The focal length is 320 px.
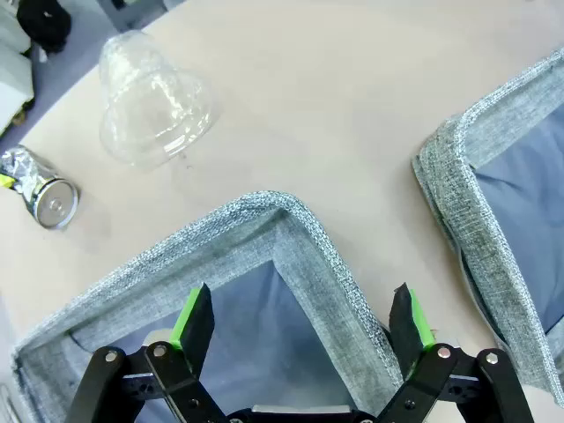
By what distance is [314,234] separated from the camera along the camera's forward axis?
15.1 centimetres

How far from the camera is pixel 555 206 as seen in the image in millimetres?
203

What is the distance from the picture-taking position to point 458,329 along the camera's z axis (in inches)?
8.37

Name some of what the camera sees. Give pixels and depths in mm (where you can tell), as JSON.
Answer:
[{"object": "crumpled can", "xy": [40, 185], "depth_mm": 237}, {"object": "clear plastic cup", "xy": [154, 101]}]

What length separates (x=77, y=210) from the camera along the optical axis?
27.4 cm

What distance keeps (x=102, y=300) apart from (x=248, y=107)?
0.615 ft

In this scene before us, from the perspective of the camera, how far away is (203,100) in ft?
0.867

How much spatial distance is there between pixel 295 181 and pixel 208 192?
0.234ft

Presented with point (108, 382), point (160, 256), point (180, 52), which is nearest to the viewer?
point (108, 382)

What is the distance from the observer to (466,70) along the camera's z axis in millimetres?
232

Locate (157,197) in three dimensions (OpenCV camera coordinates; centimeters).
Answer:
(-11.0, -1.5, 26.1)

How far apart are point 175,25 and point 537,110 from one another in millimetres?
362

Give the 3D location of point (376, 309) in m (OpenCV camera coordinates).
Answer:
(0.068, 0.070, 0.225)

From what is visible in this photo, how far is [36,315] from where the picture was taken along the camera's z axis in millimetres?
273

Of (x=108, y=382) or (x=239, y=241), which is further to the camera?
(x=239, y=241)

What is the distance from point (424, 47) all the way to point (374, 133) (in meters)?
0.101

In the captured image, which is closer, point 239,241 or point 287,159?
point 239,241

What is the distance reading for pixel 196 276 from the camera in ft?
0.766
